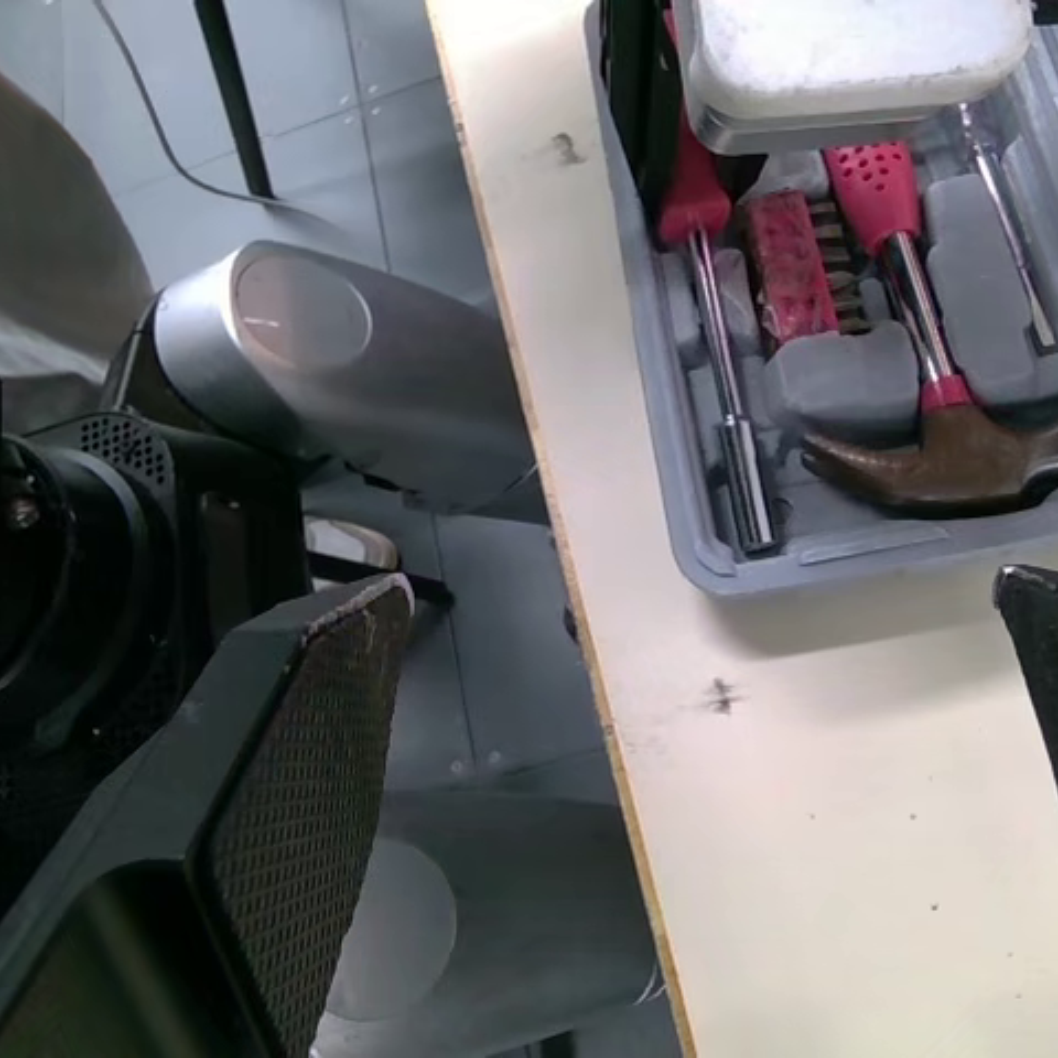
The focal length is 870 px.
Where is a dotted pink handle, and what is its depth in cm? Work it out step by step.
Position in the image: (873, 177)
Endpoints: (840, 206), (916, 185)
Size in pixels = sqrt((916 - 840)**2 + (206 - 185)**2) = 79 px
Physical size ~ 2.1 cm
Distance from the camera = focal length * physical size / size in pixels = 870 * 2.1 / 79 = 23.1 cm
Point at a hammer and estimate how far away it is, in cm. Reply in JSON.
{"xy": [970, 463], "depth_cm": 20.4}
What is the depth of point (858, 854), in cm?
20.0
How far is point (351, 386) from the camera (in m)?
0.358
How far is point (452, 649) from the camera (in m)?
1.023
